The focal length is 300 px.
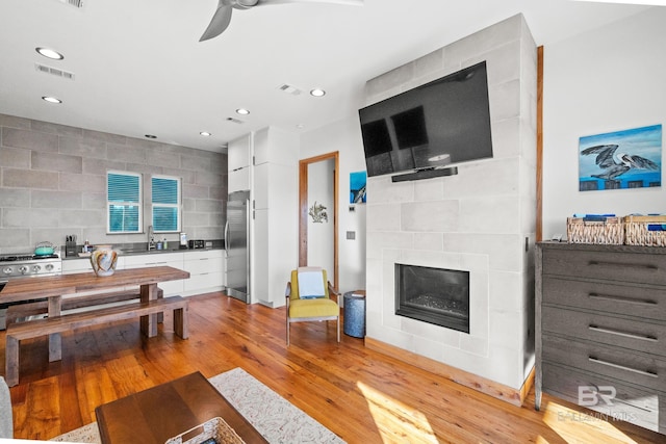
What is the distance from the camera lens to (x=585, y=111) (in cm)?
235

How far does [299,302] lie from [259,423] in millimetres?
1435

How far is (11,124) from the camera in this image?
13.5 feet

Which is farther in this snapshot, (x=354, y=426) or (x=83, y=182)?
(x=83, y=182)

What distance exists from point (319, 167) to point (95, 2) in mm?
3431

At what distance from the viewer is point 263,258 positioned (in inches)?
184

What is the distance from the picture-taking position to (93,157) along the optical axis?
4.72 m

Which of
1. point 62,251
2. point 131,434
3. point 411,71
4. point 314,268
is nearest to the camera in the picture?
point 131,434

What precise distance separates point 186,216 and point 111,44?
362cm

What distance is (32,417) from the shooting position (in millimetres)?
2045

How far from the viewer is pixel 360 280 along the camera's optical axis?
13.4ft

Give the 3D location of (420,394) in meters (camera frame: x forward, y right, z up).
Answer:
(2.30, 0.67, -1.32)

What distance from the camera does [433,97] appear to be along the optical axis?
241cm

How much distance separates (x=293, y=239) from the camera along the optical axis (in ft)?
16.1

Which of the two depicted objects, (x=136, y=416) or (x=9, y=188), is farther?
(x=9, y=188)

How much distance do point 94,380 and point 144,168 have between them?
147 inches

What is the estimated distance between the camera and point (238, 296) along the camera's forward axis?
509 centimetres

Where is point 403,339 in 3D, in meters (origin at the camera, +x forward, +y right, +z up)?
(2.84, 0.66, -1.11)

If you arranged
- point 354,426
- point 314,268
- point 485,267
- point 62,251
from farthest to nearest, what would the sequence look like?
point 62,251
point 314,268
point 485,267
point 354,426

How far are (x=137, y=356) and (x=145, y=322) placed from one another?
2.01ft

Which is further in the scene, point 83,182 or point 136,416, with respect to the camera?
point 83,182

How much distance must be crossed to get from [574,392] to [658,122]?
1934 millimetres

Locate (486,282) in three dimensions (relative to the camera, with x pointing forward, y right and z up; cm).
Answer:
(234, 119, -47)
